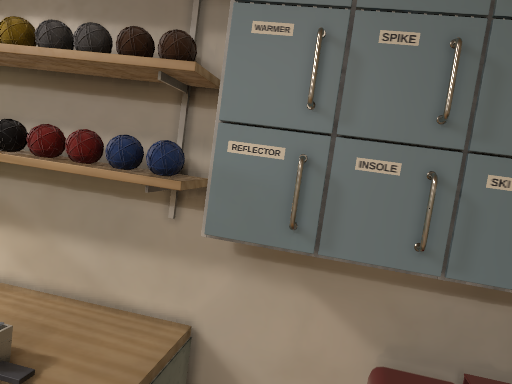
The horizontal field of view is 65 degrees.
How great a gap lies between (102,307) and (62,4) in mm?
842

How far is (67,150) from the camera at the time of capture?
94.0 centimetres

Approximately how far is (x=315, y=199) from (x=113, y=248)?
64.3cm

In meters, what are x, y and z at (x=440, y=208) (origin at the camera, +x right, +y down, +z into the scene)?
(0.322, 0.029, 0.698)

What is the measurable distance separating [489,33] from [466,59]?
5.6 cm

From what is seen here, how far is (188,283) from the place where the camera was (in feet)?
3.519

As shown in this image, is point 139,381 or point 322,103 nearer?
point 322,103

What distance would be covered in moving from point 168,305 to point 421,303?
0.649 metres

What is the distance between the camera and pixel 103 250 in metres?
1.117

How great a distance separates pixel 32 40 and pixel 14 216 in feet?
1.659

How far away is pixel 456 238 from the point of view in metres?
0.696

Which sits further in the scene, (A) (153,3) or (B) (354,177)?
(A) (153,3)

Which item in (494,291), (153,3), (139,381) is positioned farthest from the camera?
(153,3)

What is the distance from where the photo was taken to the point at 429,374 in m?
0.963

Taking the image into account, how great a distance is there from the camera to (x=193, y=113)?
104.0 cm

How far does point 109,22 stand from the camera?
1.071 meters

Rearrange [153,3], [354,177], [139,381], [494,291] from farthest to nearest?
[153,3], [494,291], [139,381], [354,177]

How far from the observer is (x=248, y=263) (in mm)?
1036

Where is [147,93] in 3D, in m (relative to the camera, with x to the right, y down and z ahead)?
(-0.288, -0.262, 1.062)

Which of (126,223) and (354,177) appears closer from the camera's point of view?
(354,177)

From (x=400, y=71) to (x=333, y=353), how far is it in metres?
0.692

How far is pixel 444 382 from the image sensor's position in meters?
0.838

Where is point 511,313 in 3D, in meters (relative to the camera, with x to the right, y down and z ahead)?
(0.587, 0.279, 0.918)
